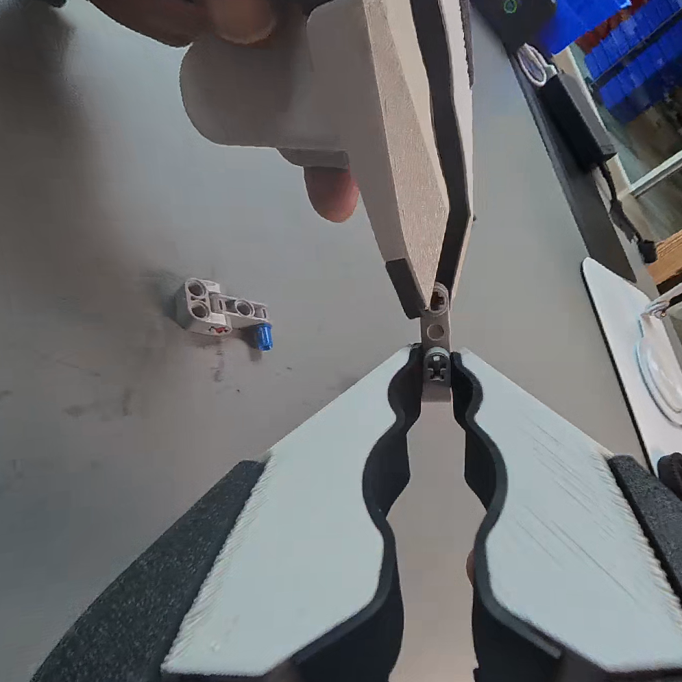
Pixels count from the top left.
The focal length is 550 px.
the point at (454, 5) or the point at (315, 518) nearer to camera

The point at (315, 518).

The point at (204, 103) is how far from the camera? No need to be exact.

About 15 cm.

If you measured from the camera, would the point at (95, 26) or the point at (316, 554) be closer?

The point at (316, 554).

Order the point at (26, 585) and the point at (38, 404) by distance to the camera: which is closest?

The point at (26, 585).

